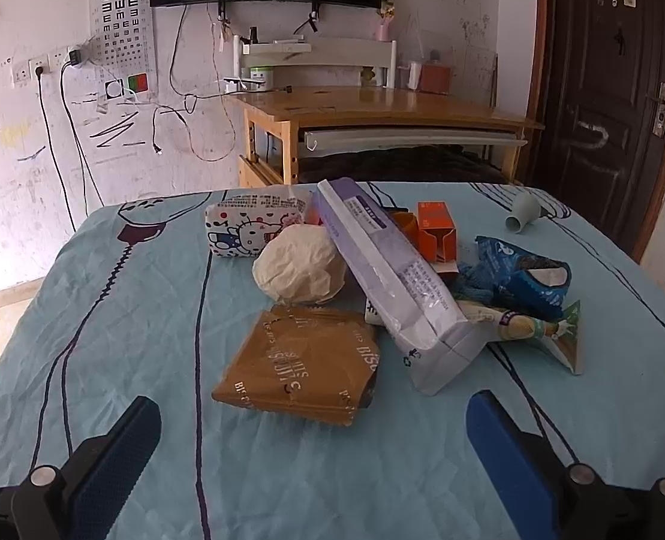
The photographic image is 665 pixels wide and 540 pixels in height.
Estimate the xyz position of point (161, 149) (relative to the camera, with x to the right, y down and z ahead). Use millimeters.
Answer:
(-685, -502, 1330)

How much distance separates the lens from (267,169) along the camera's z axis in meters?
1.325

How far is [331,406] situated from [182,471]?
6.9 centimetres

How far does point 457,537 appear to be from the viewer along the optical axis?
0.107 meters

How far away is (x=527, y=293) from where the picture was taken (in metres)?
0.194

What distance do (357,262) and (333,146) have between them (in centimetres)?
84.9

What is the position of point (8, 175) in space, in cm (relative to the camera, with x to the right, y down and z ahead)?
(-132.3, -42.4, 104.6)

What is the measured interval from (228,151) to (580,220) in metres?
1.371

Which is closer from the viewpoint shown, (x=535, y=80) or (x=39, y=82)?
(x=39, y=82)

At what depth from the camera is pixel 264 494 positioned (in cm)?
12.2

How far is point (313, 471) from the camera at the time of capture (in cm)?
13.3

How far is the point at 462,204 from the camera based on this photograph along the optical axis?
1.246ft

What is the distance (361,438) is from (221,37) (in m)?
1.503

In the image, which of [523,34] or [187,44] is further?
[523,34]

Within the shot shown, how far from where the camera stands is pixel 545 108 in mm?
1665

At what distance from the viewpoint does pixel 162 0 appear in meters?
0.984

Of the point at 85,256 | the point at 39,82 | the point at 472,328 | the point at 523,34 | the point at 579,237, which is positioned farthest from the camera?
the point at 523,34

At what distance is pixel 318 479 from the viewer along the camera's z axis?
0.130 meters

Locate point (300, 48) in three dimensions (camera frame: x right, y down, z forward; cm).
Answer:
(-11.3, -87.2, 125.3)

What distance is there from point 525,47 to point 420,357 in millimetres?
2185

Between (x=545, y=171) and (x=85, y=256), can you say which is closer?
(x=85, y=256)

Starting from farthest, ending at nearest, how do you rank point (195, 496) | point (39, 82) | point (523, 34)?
point (523, 34), point (39, 82), point (195, 496)

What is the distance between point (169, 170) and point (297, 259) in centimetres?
140.6
